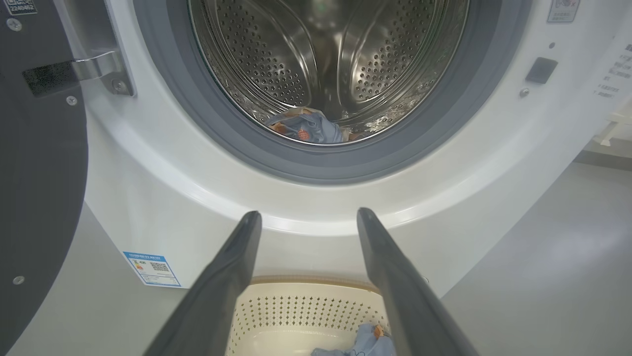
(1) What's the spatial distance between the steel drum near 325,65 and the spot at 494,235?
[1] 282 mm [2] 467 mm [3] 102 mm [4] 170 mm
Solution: [2] 467 mm
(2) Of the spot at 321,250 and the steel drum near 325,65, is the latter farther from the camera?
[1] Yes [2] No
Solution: [1] Yes
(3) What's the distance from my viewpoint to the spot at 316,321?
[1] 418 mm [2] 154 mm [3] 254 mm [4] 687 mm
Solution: [1] 418 mm
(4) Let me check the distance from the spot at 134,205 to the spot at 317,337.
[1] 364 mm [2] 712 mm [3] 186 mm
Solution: [1] 364 mm
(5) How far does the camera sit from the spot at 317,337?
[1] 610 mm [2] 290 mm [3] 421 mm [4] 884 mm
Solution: [3] 421 mm
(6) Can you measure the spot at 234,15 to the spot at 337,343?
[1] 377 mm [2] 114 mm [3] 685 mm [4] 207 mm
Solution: [3] 685 mm
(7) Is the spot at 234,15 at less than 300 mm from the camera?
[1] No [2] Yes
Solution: [1] No
